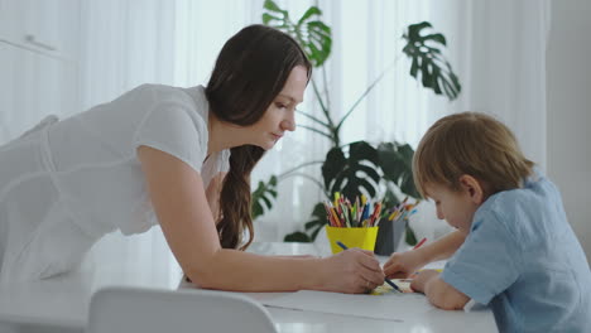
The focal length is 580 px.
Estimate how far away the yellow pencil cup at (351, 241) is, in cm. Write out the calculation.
Opposite edges: (326, 234), (377, 235)
Real span ≈ 10.1 cm
Span in pixels = √((377 − 326)² + (235 − 234)²) = 51 px
Distance from the camera = focal length × real span ÷ span in pixels = 580 × 10.1 ÷ 51 = 114.9 cm
